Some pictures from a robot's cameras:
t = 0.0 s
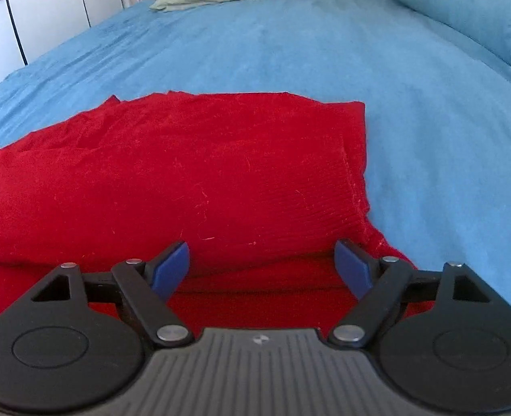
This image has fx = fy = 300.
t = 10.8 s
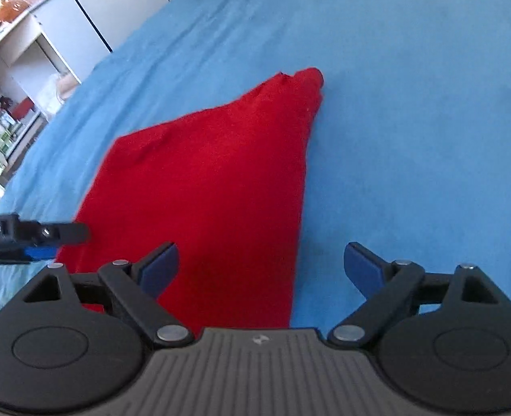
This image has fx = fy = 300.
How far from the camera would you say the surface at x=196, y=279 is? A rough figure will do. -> 0.16 meters
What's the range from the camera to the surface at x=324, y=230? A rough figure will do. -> 0.19 meters
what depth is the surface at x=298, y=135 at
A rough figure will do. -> 0.22 meters
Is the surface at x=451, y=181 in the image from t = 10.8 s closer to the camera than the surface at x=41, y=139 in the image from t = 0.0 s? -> yes
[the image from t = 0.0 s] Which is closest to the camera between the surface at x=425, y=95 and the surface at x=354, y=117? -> the surface at x=354, y=117
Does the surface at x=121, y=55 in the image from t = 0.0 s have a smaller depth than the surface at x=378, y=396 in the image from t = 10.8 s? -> no
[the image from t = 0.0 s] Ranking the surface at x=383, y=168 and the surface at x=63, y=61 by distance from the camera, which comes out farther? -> the surface at x=63, y=61
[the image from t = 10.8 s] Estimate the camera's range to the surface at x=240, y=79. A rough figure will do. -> 0.34 meters
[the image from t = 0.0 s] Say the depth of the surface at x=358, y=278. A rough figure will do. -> 0.10 meters
